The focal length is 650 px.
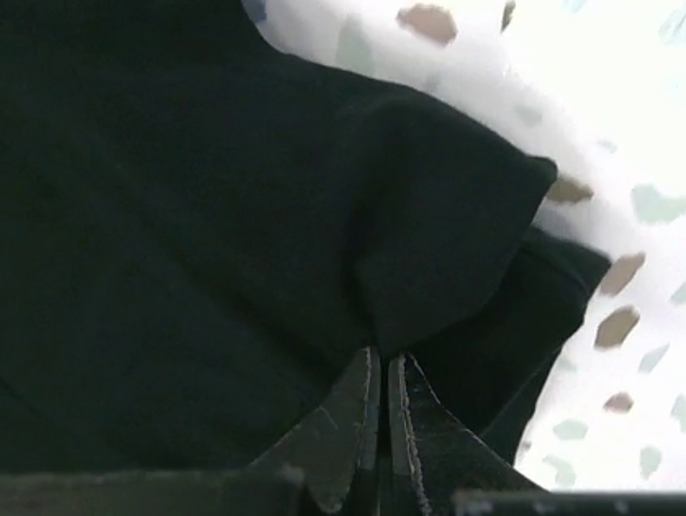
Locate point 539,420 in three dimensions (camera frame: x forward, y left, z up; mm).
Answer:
(266, -84, -69)

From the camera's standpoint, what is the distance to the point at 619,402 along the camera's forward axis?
0.843 ft

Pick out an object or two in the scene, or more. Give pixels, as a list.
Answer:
- black cloth [428, 235]

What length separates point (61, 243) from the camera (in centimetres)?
26.2

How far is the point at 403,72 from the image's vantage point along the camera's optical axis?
23.2cm

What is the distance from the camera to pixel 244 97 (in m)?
0.190

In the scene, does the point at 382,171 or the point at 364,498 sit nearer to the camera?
the point at 364,498

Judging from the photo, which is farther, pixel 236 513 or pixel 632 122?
pixel 632 122

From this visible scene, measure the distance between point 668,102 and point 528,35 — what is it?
55 millimetres

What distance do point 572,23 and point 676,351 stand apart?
13.3 centimetres

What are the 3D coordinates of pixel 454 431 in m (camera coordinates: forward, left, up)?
(0.095, -0.017, -0.026)

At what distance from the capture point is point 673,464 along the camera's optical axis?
0.261 metres

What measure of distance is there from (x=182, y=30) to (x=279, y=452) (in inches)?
5.71

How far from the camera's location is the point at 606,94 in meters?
0.222

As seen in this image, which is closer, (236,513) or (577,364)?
(236,513)

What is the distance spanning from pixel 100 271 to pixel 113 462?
0.097m

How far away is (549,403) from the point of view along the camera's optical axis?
26.3 centimetres

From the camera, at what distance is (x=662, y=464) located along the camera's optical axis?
10.33 inches
